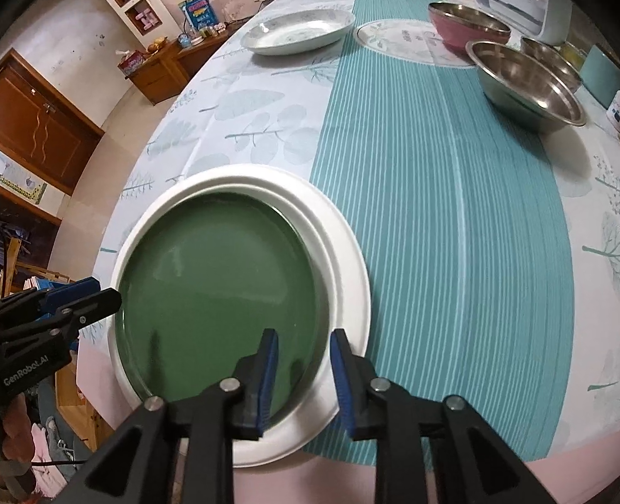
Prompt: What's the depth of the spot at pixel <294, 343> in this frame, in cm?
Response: 14 cm

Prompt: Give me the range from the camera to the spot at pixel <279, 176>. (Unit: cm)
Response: 18 cm

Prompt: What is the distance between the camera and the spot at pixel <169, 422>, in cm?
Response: 6 cm

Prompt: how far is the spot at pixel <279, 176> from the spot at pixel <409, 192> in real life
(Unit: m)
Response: 0.09 m

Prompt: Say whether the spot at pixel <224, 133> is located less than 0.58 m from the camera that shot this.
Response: yes

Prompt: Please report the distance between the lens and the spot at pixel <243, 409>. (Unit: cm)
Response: 7 cm

